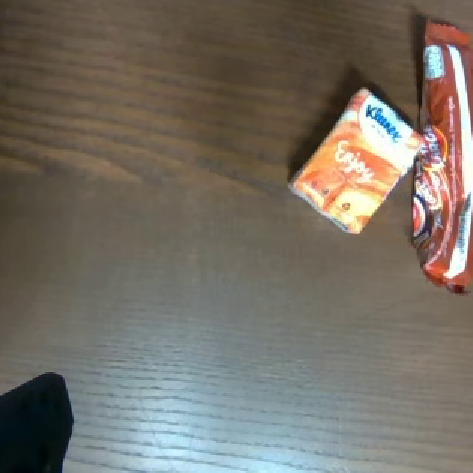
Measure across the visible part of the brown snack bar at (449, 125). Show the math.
Actual span ≈ 16.6 cm
Opposite edges: (442, 283), (454, 27)
Span in pixels = √((454 − 442)² + (283 − 27)²) = 256 px
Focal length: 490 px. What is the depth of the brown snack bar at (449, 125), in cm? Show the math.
Distance = focal length × actual span / span in pixels = 490 × 16.6 / 256 = 31.8 cm
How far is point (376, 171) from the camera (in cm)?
29.2
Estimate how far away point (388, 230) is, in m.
0.320
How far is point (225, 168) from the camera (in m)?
0.309
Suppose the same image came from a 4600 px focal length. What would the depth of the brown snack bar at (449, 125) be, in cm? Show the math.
Distance = focal length × actual span / span in pixels = 4600 × 16.6 / 256 = 298.3 cm
